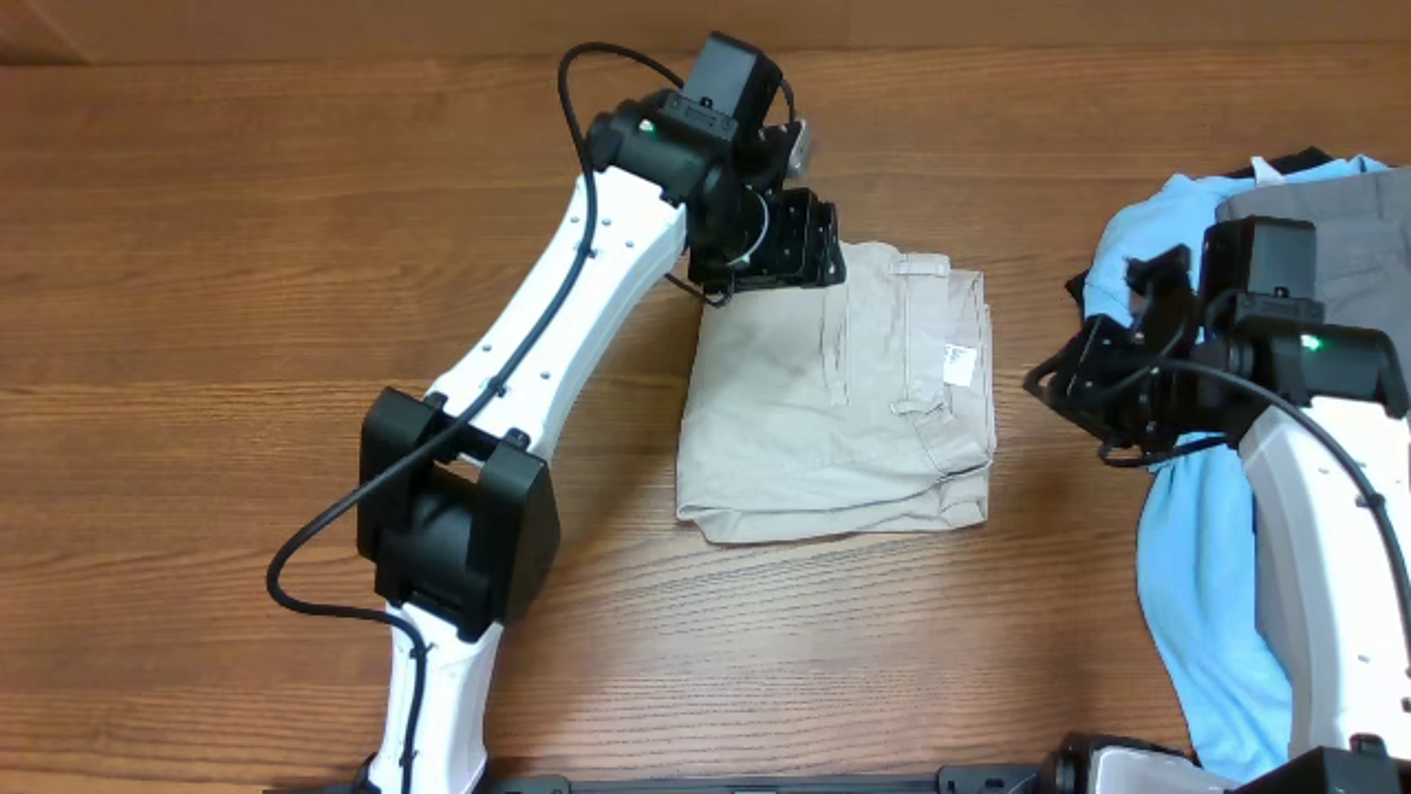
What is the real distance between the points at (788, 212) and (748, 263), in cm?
4.7
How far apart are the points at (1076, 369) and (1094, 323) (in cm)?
3.5
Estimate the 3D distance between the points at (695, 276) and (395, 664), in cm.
35.0
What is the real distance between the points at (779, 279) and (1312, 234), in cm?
33.4
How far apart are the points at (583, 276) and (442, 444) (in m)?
0.116
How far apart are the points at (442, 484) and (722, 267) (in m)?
0.299
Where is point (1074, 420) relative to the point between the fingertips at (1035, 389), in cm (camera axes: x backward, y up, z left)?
8.7, -2.2, 0.1
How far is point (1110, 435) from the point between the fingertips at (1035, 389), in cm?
9.4
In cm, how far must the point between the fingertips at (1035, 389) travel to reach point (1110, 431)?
9.8
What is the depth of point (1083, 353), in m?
0.675
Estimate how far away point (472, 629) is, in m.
0.536
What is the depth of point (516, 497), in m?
0.473
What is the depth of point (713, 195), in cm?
59.1
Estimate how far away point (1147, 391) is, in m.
0.646
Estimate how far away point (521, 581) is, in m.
0.523
